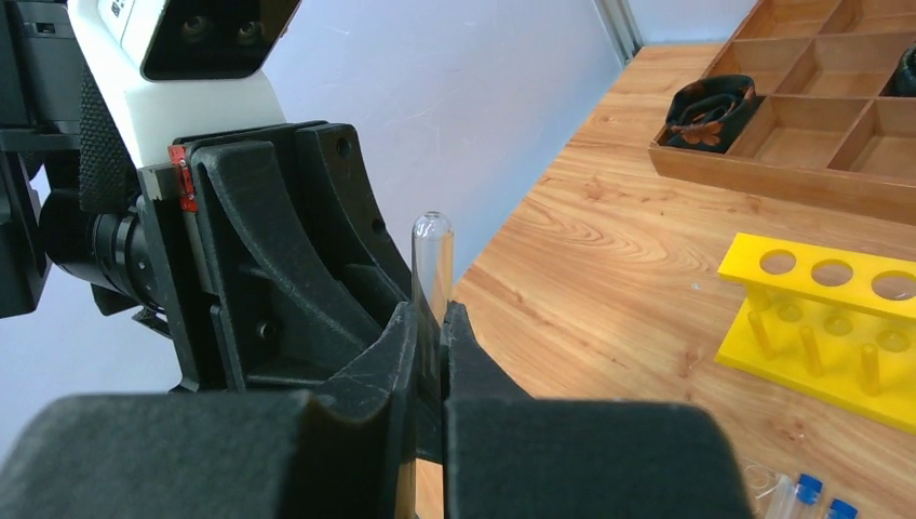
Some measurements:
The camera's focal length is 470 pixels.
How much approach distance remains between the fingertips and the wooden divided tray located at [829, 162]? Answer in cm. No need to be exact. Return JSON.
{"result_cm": 24}
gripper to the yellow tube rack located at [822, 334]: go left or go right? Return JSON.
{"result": "right"}
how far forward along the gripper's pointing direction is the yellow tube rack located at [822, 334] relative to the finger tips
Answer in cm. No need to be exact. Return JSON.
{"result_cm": 10}
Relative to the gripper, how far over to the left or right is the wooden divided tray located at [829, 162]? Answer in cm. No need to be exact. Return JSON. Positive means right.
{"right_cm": 33}
